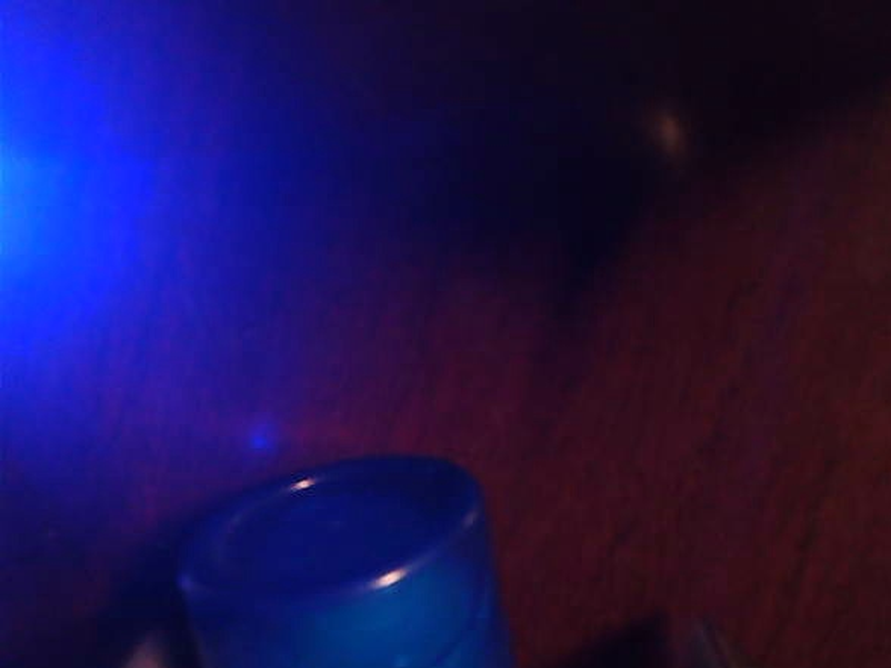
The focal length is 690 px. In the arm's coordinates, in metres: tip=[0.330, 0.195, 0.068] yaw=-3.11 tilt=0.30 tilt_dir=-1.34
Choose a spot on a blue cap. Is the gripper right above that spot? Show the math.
Blue cap: pixel (338, 586)
Spot straight below the gripper: (429, 629)
Offset right in the picture: about -0.007 m
Offset up in the picture: about 0.016 m
Picture right, in the arm's axes = (cos(yaw), sin(yaw)) = (cos(-3.11), sin(-3.11)) = (-1.000, -0.032)
Picture up, in the arm's axes = (-sin(yaw), cos(yaw)) = (0.032, -1.000)
Move = offset right * picture right + offset up * picture up = -0.007 * (-1.000, -0.032) + 0.016 * (0.032, -1.000) = (0.008, -0.016) m
Target = tip + move = (0.330, 0.195) + (0.008, -0.016) = (0.338, 0.179) m
Length of the move = sqrt(0.008^2 + (-0.016)^2) = 0.018 m
Lined up (within 0.02 m)? 0.018 < 0.02, so yes
